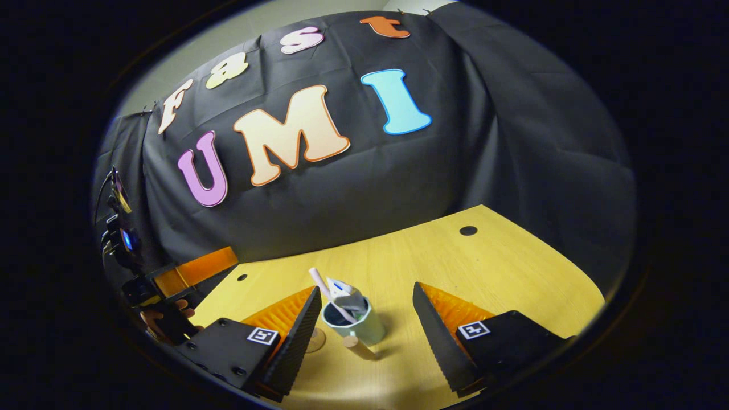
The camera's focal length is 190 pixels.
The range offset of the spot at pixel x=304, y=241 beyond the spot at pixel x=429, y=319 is fifty-five centimetres.
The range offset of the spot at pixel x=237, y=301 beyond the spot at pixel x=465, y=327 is thirty-five centimetres.
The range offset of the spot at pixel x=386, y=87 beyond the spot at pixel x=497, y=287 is twenty-three centimetres.
